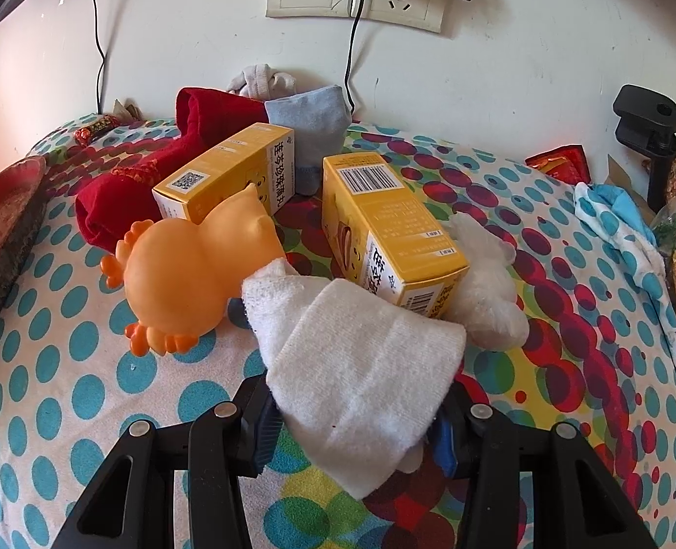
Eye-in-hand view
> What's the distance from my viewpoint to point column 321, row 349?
8.2 cm from the camera.
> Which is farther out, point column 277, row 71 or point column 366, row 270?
I think point column 277, row 71.
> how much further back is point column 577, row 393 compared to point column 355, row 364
It's 3.6 cm farther away.
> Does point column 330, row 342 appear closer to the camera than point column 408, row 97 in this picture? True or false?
true
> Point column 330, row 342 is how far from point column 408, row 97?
Just about 27.8 cm.
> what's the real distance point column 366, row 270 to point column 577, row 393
Somewhere around 13.7 cm.
